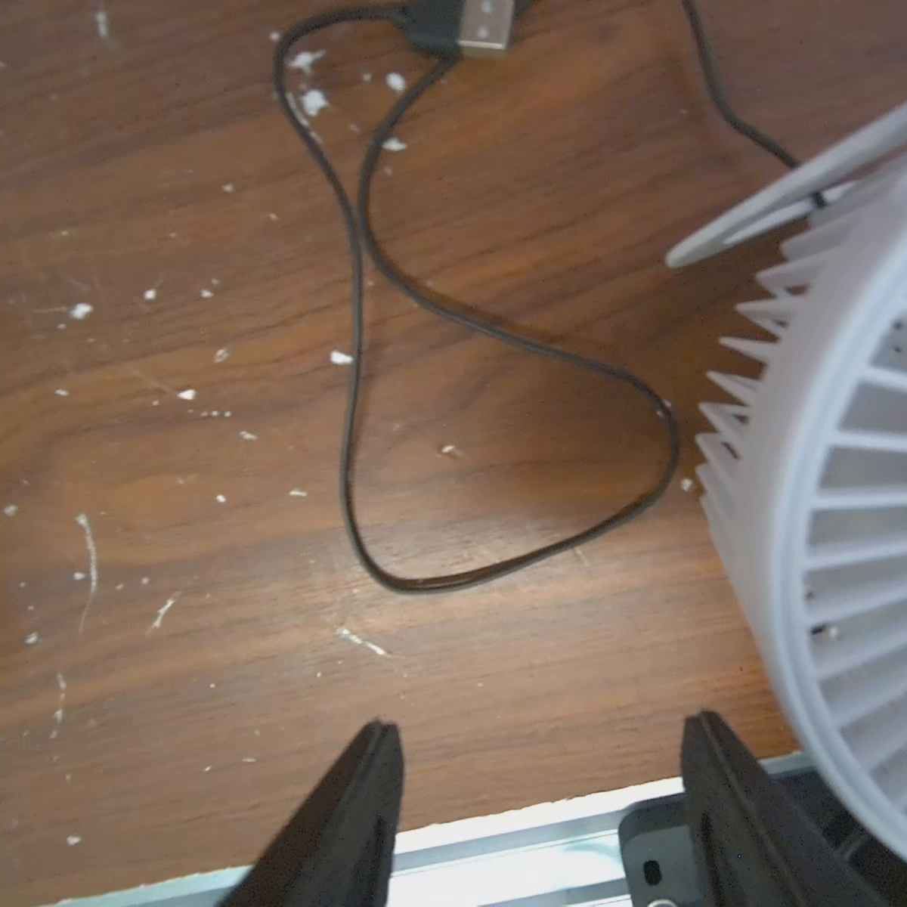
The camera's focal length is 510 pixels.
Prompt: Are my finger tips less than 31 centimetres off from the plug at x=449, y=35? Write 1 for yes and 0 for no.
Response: 1

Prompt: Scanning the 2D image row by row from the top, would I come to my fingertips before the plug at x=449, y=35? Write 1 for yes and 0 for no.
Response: 0

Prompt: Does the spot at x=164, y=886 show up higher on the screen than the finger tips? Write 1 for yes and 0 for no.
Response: 0

